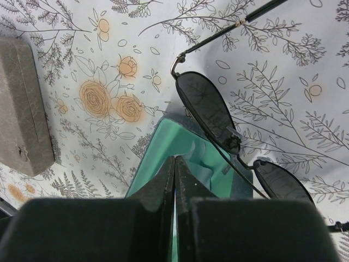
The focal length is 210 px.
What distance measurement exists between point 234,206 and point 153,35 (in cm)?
16.2

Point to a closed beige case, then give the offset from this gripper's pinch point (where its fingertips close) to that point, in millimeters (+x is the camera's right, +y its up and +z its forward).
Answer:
[21, 109], offset (-165, 45, 78)

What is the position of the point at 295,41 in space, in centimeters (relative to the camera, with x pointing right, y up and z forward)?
(7.5, 5.8, 13.4)

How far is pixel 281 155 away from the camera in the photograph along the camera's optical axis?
0.17m

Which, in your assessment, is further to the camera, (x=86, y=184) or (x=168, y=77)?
(x=86, y=184)

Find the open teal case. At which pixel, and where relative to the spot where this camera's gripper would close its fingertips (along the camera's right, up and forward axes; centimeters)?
(163, 147), offset (-1.0, 0.7, 4.1)

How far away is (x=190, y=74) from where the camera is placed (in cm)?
14.8

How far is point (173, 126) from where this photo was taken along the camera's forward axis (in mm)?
180

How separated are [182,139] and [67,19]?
5.83 inches

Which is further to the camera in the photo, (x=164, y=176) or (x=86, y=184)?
(x=86, y=184)

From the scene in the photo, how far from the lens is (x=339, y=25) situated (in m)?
0.12

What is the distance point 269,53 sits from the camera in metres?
0.14

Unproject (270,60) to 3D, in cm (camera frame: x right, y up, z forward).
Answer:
(6.4, 4.9, 14.3)

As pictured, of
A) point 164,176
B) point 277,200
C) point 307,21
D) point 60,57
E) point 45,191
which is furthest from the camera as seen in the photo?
point 45,191

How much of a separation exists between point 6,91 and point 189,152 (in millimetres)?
194

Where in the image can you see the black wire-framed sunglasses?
(218,117)

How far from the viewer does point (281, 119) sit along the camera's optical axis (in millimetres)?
157

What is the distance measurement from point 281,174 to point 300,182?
0.02 m

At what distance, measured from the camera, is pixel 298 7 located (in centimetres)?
12.6

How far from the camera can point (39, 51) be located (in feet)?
0.72
